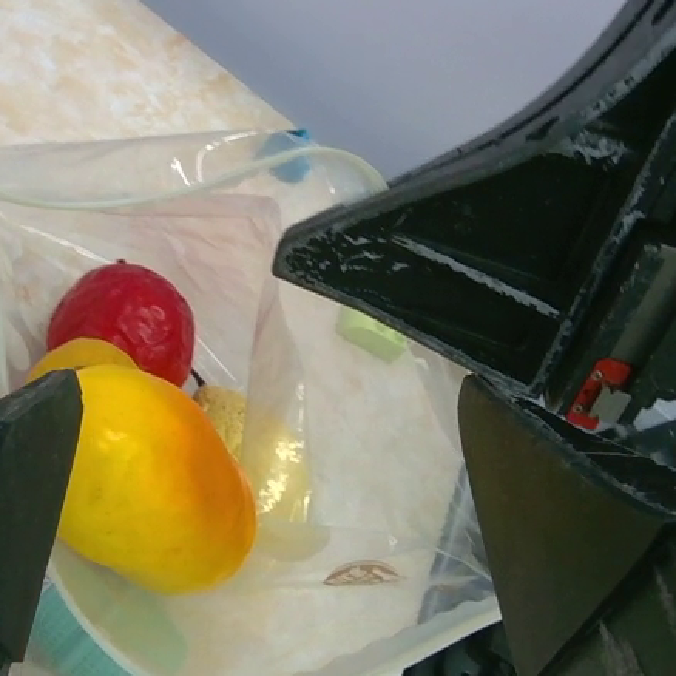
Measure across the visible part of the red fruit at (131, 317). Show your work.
Real size ≈ 6.4 cm
Edges: (61, 298), (194, 335)
Size in pixels = √((194 − 61)² + (335 − 298)²) = 138 px
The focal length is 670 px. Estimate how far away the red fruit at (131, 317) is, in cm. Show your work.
Distance from the camera = focal length × real size ÷ size in pixels = 670 × 6.4 ÷ 138 = 31.1 cm
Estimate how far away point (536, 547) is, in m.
0.105
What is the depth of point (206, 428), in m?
0.235
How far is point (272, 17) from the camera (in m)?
0.590
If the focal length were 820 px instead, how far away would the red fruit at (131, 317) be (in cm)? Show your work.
Distance from the camera = focal length × real size ÷ size in pixels = 820 × 6.4 ÷ 138 = 38.0 cm
